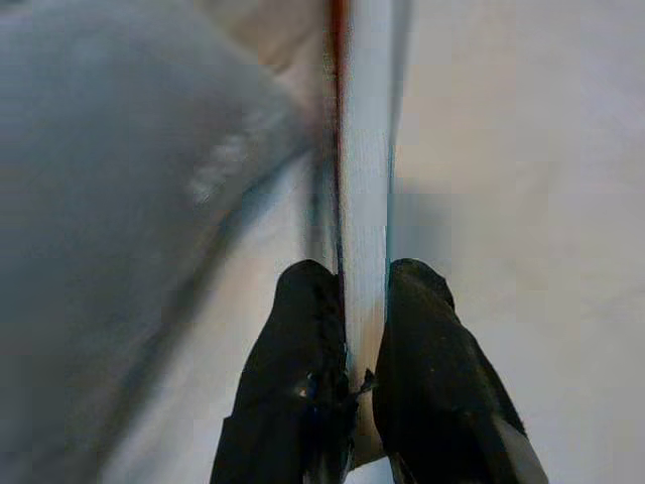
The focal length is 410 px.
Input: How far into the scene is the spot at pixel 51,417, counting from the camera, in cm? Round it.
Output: 23
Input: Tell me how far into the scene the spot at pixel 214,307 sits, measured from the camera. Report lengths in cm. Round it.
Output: 33
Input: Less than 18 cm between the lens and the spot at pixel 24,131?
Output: no
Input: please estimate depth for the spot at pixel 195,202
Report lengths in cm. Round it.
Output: 30
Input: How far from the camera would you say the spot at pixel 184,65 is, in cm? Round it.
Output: 31
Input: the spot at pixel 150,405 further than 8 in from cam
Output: yes
